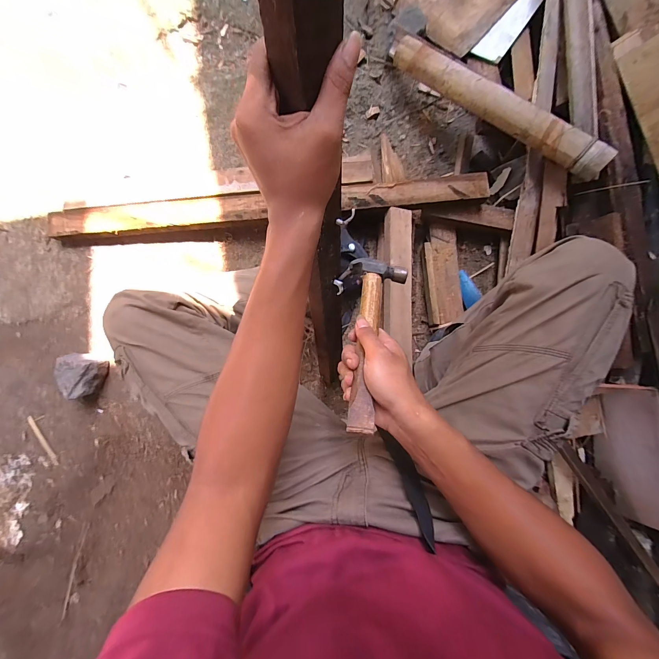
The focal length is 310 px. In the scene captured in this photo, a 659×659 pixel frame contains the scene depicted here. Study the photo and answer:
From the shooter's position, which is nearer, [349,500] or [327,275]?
[349,500]

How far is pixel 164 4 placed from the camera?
0.824 metres

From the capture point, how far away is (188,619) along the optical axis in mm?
187

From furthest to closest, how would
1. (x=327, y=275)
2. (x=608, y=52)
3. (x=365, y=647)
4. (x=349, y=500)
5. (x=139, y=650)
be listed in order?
(x=608, y=52), (x=327, y=275), (x=349, y=500), (x=365, y=647), (x=139, y=650)

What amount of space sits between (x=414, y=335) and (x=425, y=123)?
556mm

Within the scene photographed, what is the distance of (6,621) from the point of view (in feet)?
2.440

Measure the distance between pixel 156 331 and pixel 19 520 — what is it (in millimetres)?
756

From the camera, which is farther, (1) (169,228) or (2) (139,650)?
(1) (169,228)

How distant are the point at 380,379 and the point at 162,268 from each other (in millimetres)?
715

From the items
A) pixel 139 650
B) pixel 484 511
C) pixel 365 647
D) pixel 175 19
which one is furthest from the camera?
pixel 175 19

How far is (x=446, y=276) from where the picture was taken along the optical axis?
0.774m

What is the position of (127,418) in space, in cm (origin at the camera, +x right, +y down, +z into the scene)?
(-50.4, 22.2, 77.3)

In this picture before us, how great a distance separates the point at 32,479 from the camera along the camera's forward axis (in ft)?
2.455

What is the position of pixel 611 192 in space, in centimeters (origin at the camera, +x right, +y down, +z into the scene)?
(59.3, -28.7, 65.0)

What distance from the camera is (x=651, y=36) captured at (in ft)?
1.989

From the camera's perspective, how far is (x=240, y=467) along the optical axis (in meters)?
0.254

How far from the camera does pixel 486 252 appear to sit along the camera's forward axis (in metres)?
0.809

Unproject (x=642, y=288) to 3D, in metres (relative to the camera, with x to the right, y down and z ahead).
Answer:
(0.646, -0.084, 0.639)

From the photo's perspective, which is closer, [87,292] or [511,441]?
[511,441]

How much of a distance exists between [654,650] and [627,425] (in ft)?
2.124

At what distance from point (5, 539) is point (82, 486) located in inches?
7.98

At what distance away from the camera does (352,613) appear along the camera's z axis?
0.231m

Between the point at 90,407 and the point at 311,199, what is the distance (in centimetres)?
82.2
